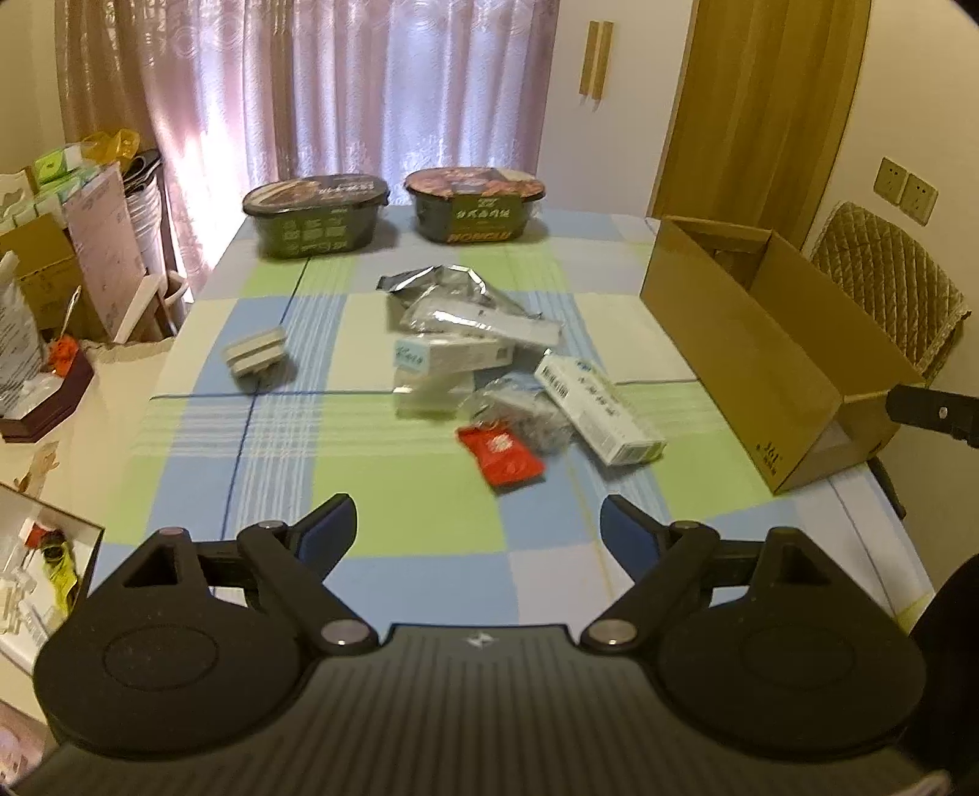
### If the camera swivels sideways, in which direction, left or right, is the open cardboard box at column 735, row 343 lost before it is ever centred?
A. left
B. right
A

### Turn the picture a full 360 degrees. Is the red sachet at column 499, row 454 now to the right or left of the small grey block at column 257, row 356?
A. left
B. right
B

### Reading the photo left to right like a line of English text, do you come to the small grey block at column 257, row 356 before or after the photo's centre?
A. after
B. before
B

